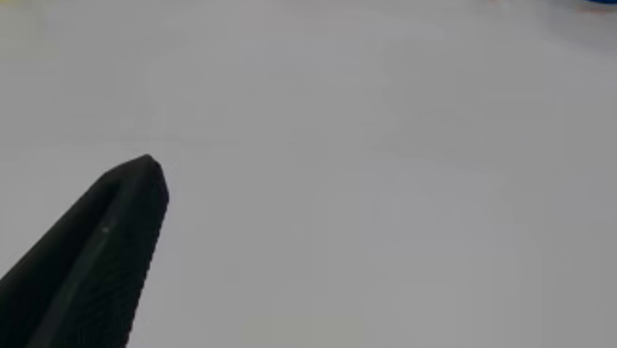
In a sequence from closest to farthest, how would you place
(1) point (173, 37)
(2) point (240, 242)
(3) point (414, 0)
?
1. (2) point (240, 242)
2. (1) point (173, 37)
3. (3) point (414, 0)

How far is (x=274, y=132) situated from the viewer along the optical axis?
1.174ft

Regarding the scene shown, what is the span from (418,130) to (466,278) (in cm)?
11.2

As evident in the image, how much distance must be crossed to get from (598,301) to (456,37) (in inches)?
9.37

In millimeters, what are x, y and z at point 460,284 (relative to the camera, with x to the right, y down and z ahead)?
(70, 51, 277)

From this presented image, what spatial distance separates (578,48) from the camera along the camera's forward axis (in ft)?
1.45

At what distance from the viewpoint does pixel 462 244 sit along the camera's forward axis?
0.970ft

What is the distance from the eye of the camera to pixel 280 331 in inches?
10.12

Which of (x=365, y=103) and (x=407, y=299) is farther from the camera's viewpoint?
(x=365, y=103)

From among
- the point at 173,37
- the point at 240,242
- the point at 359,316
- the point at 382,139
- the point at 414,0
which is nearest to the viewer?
the point at 359,316

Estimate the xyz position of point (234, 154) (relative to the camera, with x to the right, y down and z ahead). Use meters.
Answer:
(-0.039, -0.010, 0.342)

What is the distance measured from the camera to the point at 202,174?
0.33m

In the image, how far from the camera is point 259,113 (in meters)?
0.37

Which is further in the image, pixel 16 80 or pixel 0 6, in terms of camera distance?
pixel 0 6

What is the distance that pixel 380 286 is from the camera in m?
0.28

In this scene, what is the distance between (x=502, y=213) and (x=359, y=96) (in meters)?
0.12

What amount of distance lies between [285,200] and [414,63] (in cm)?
15.9

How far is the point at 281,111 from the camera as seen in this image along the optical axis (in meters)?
0.37

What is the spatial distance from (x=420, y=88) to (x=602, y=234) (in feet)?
0.49

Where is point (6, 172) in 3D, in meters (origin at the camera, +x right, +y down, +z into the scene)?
(-0.153, 0.000, 0.326)

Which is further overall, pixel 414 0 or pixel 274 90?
pixel 414 0

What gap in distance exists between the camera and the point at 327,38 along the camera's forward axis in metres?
0.44

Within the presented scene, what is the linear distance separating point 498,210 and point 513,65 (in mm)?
148
